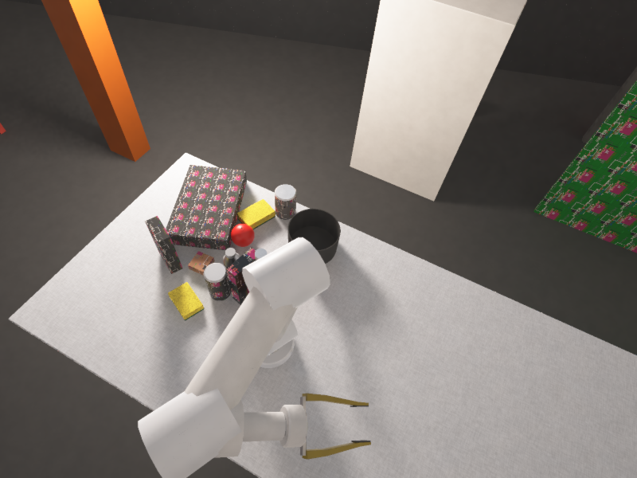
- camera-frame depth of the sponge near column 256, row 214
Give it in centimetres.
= 140
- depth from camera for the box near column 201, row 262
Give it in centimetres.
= 128
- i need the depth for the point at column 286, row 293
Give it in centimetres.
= 67
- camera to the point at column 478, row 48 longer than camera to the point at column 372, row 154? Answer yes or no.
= no
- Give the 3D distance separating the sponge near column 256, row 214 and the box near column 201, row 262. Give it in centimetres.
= 25
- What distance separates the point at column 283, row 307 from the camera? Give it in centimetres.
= 67
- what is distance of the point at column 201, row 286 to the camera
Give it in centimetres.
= 126
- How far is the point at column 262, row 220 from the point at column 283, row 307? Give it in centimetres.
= 75
